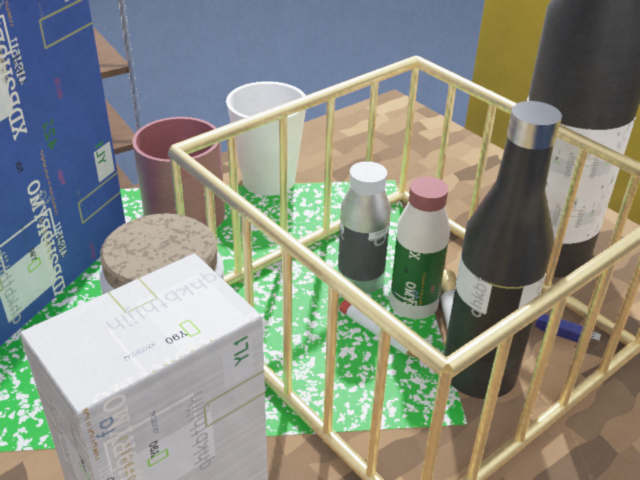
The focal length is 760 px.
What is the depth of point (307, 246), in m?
0.721
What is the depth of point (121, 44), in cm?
274.5
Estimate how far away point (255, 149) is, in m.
0.752
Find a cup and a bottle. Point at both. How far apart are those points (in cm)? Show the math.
Cup: at (265, 138), depth ≈ 74.1 cm
Bottle: at (364, 227), depth ≈ 63.2 cm
Difference in the image plane ≈ 12.6 cm
Depth difference = 74.1 - 63.2 = 10.9 cm
Straight-line distance = √(difference in the image plane² + depth difference²) = √(12.6² + 10.9²) = 16.7 cm
